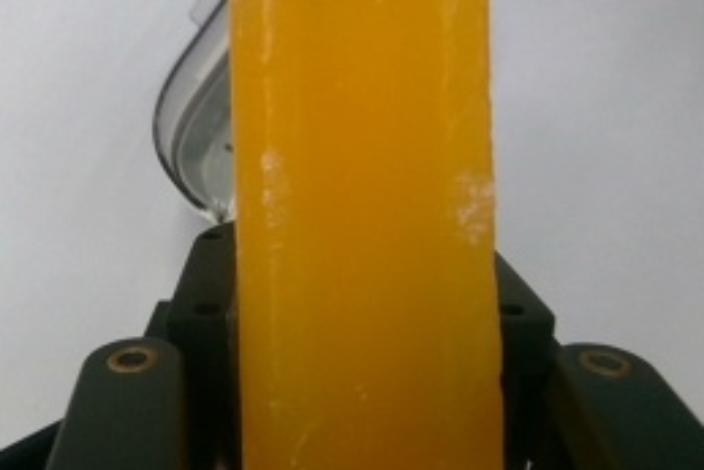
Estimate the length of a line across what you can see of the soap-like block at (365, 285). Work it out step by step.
Physical size ≈ 3.3 cm
Edge pixels: (240, 289), (493, 281)
Size in the image = sqrt((493 - 240)^2 + (289 - 281)^2) = 253 px
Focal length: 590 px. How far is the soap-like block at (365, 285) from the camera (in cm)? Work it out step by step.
Depth = focal length * physical size / size in the image = 590 * 3.3 / 253 = 7.7 cm
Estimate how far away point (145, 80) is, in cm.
28.1
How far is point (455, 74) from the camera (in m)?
0.078
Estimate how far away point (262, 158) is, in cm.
7.7
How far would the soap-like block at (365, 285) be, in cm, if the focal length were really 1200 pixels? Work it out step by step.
Depth = focal length * physical size / size in the image = 1200 * 3.3 / 253 = 15.7 cm
